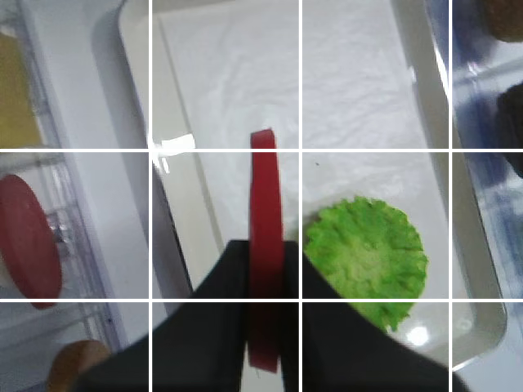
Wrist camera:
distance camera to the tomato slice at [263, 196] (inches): 4.3
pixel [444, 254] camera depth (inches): 14.4
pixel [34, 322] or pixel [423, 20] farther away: pixel [423, 20]
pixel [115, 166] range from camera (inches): 11.8
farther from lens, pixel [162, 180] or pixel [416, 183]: pixel [416, 183]
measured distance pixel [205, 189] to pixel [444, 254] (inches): 8.8
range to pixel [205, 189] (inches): 12.3
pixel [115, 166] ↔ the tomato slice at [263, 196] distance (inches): 8.7
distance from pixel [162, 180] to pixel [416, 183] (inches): 8.6
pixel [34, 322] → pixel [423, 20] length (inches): 15.3
